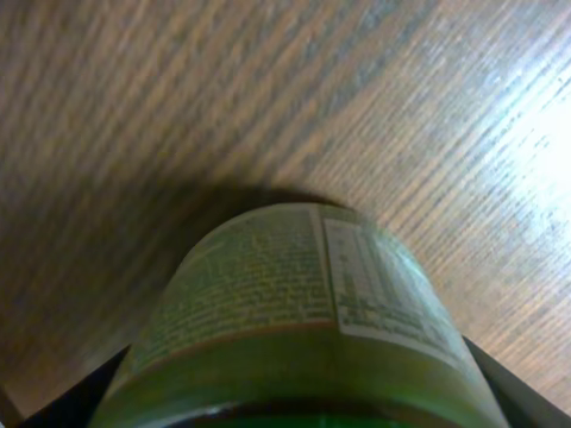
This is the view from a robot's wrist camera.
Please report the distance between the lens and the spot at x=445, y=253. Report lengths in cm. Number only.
9.7
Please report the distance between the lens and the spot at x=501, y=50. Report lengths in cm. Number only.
7.9
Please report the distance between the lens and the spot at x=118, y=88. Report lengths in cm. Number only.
8.5
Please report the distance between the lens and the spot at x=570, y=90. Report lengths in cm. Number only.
8.1
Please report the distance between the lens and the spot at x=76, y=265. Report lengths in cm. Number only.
10.2
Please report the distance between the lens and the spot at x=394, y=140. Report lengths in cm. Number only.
8.7
